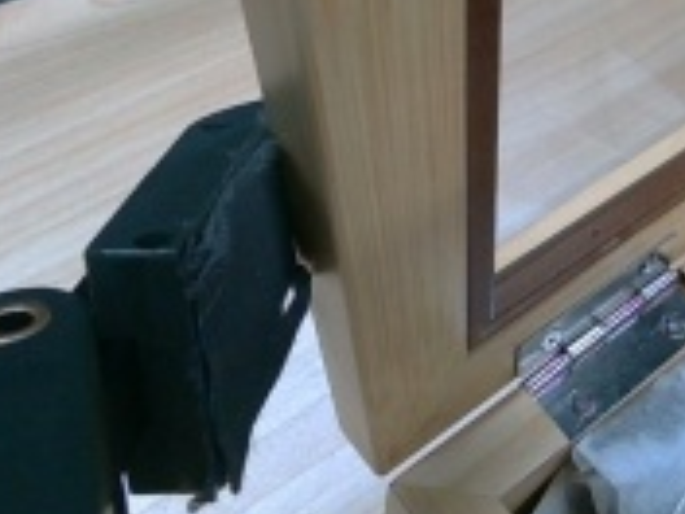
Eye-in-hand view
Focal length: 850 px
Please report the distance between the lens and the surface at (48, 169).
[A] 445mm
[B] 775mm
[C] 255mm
C
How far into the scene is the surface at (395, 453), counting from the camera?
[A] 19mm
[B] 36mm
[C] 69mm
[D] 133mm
D
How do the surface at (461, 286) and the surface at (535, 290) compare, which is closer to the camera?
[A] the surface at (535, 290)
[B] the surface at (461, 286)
B
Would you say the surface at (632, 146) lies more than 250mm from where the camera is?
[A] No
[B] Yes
A
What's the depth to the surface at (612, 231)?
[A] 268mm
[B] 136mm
B
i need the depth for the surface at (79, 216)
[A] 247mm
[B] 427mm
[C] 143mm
A
